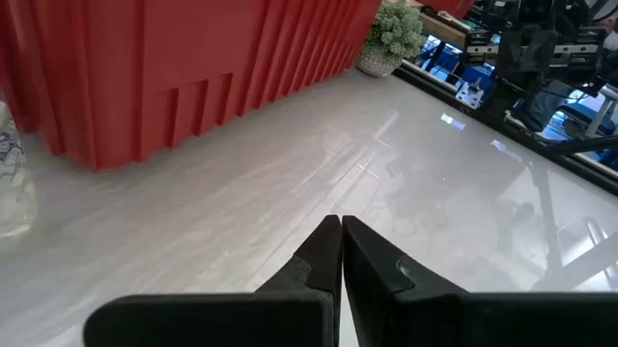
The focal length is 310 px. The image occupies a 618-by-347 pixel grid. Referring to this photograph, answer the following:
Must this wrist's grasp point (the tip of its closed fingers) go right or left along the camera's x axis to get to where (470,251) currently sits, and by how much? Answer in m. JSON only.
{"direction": "right", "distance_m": 0.167}

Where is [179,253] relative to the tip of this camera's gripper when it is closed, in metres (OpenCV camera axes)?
(-0.106, 0.038, 0.116)

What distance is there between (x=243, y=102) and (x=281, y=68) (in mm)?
71

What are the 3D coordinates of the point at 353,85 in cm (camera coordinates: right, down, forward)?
(8.3, -17.8, 61.2)

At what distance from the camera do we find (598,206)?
0.58 m

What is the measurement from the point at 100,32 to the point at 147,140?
3.82 inches

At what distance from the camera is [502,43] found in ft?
1.63

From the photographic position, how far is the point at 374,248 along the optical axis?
7.8 cm

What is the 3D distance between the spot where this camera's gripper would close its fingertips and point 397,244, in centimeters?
22.6

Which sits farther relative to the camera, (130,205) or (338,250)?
(130,205)

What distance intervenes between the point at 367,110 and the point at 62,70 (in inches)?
17.08

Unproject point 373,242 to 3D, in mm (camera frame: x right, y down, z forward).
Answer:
(16, 17, 82)

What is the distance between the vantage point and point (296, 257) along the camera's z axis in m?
0.07

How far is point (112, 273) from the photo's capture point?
199 millimetres

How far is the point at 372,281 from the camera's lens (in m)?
0.07

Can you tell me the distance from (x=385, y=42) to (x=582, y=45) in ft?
0.99

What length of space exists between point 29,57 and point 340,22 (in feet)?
1.23

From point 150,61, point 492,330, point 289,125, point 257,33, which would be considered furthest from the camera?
point 289,125

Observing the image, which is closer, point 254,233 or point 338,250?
point 338,250

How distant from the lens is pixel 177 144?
0.938 feet

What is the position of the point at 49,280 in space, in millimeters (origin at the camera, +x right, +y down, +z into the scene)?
(-156, 62, 184)

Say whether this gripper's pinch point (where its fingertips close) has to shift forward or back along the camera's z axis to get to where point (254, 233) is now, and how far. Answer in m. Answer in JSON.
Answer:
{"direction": "forward", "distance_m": 0.153}

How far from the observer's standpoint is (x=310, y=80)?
49.2 centimetres

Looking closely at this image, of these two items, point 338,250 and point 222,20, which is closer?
point 338,250

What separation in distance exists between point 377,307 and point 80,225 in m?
0.23

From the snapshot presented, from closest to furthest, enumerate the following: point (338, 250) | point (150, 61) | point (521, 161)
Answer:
point (338, 250), point (150, 61), point (521, 161)

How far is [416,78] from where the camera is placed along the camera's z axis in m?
0.75
